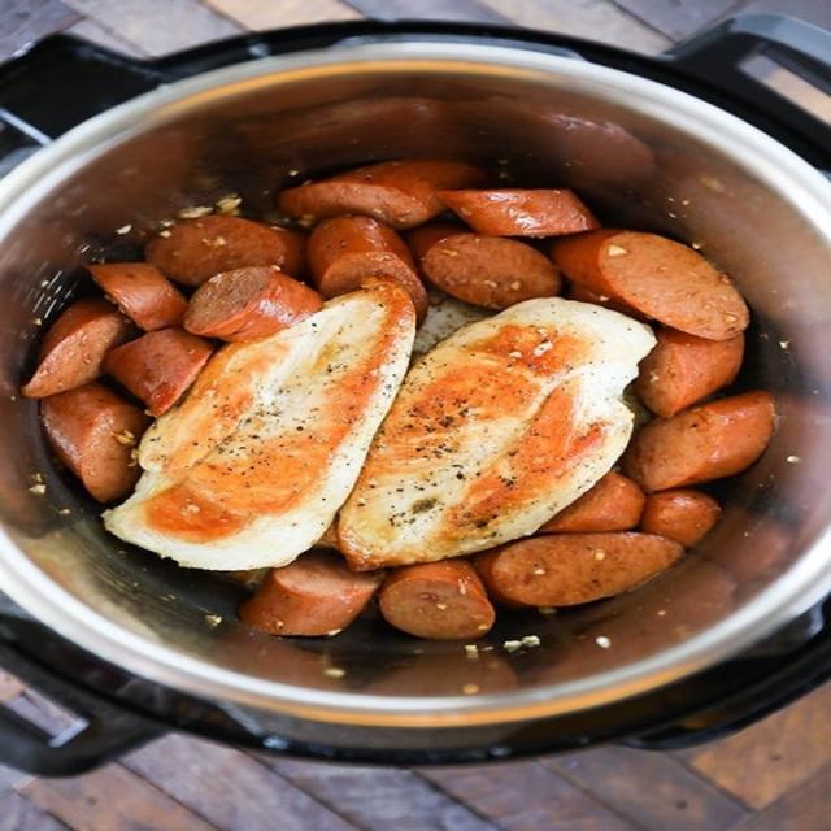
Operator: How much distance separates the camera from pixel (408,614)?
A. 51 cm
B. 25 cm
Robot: A.
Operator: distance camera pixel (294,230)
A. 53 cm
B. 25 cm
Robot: A.
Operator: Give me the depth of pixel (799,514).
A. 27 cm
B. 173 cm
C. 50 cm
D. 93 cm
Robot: C.
